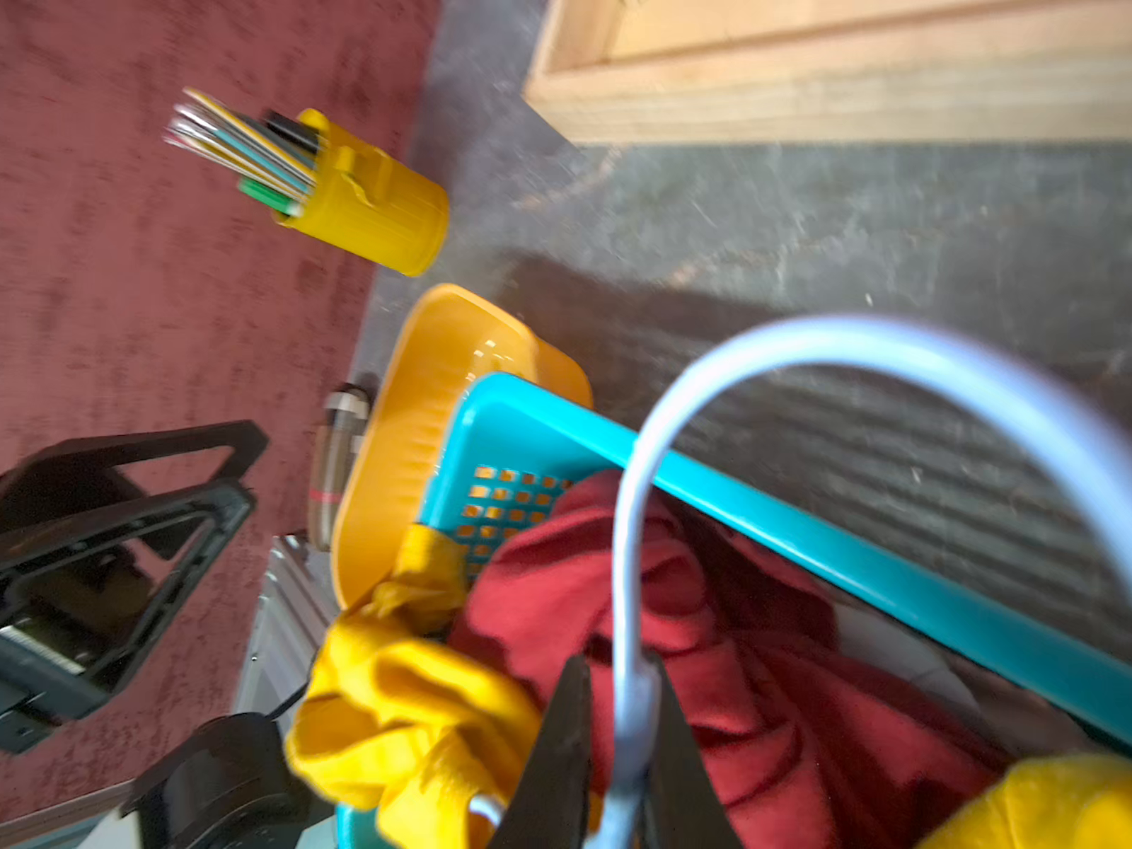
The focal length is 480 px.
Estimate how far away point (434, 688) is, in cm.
17.3
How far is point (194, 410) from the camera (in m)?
0.512
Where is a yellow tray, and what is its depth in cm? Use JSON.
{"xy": [462, 340], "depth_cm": 38.3}
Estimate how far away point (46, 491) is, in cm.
20.4
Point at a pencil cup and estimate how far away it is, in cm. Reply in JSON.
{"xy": [377, 210], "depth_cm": 41.5}
